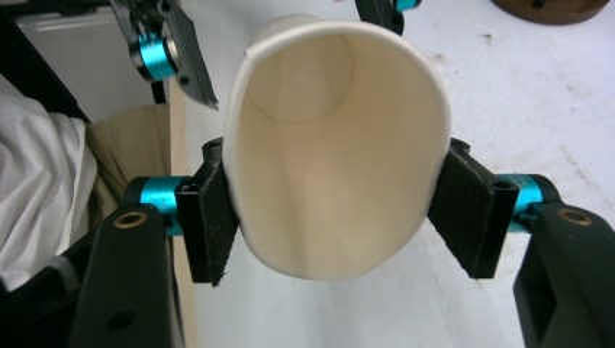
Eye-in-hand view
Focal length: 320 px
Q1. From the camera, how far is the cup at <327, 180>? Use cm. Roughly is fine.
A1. 14

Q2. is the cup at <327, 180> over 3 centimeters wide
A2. Yes.

